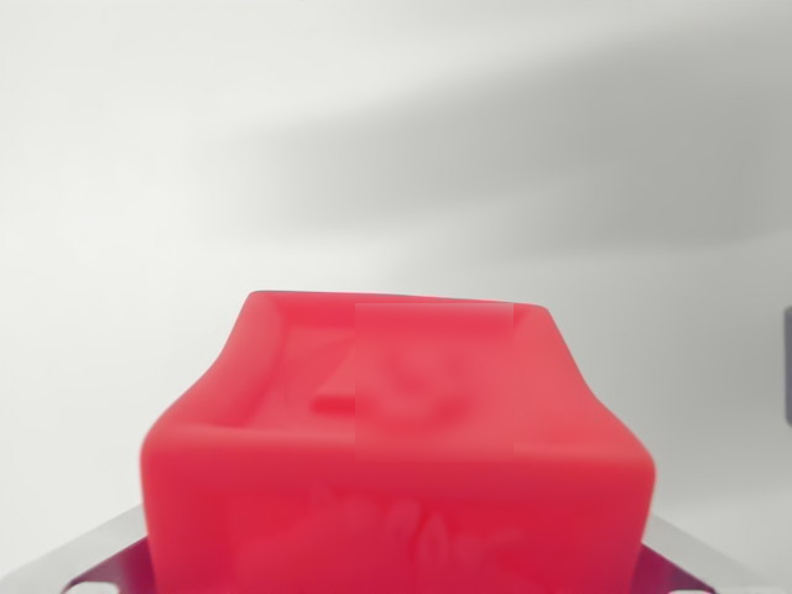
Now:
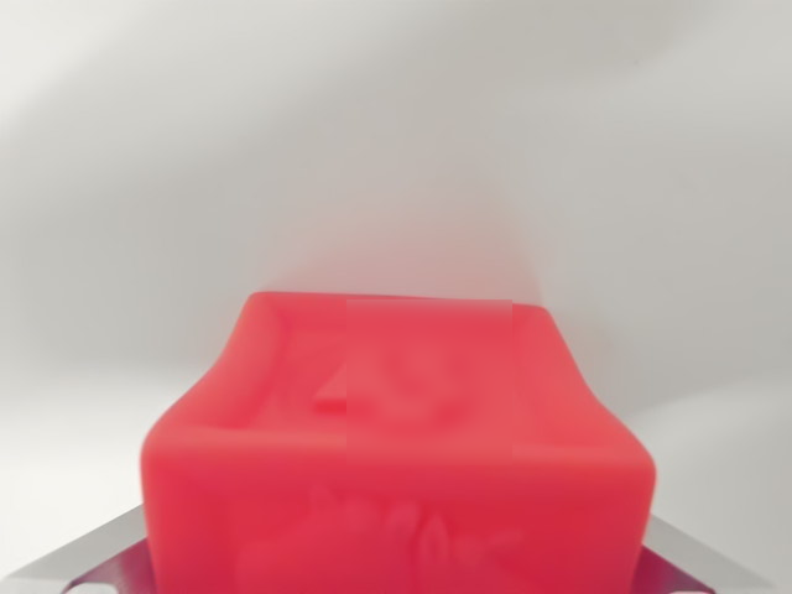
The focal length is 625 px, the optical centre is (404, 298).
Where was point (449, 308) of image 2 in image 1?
moved
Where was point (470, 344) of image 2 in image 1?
moved
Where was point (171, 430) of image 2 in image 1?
on the gripper
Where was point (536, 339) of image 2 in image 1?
moved
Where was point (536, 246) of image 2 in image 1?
out of view
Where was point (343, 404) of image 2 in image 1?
moved
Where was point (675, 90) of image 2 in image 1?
out of view
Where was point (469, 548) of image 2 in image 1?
moved
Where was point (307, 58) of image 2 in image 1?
out of view
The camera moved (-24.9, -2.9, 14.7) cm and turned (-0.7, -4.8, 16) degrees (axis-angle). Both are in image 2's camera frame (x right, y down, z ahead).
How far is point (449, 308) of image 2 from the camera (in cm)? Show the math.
In image 1: it moved, so can't triangulate
Depth by eye ≈ 10.3 cm
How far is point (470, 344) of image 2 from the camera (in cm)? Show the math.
In image 1: it moved, so can't triangulate
Depth by eye ≈ 9.4 cm
